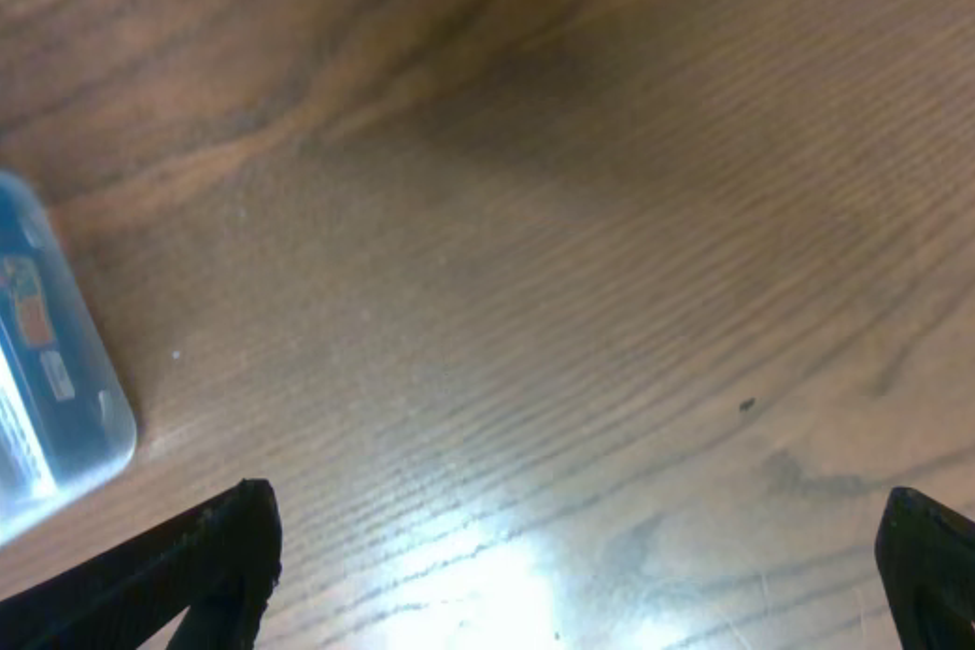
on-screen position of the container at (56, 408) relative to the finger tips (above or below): Above
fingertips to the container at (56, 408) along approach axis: 8.4 cm
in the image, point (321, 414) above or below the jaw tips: Above
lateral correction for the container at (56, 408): Left
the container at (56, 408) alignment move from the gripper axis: Left: 16.2 cm; down: 3.3 cm
